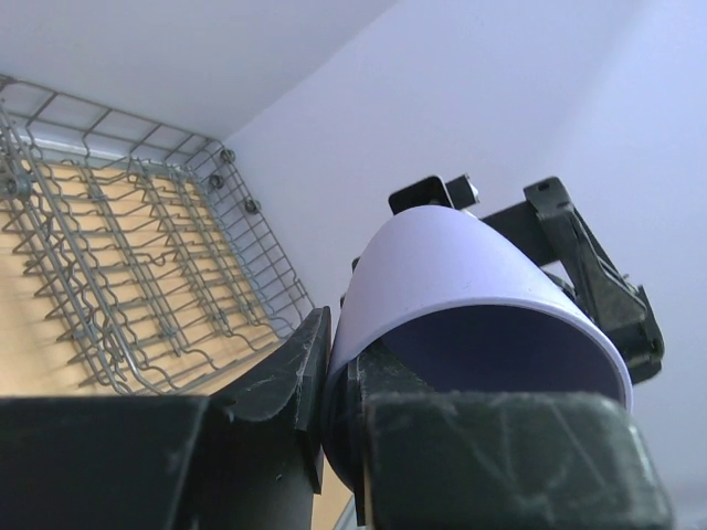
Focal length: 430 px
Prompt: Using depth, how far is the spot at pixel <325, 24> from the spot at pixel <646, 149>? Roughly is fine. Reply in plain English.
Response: The Euclidean distance from the spot at pixel <325, 24> to the spot at pixel <646, 149> measures 554 mm.

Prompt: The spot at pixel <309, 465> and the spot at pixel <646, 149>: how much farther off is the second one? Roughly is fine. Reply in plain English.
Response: The distance from the camera to the spot at pixel <646, 149> exceeds that to the spot at pixel <309, 465> by 574 mm.

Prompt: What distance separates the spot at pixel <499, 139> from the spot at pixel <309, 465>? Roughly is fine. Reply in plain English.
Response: The distance separating the spot at pixel <499, 139> and the spot at pixel <309, 465> is roughly 744 mm.

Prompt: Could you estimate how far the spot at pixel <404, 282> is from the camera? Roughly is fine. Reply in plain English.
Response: The spot at pixel <404, 282> sits 108 mm from the camera.

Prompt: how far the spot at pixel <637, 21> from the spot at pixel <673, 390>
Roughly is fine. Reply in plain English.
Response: The estimated distance from the spot at pixel <673, 390> to the spot at pixel <637, 21> is 571 mm.

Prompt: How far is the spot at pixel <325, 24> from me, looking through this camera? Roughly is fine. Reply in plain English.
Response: The spot at pixel <325, 24> appears at a camera distance of 726 mm.

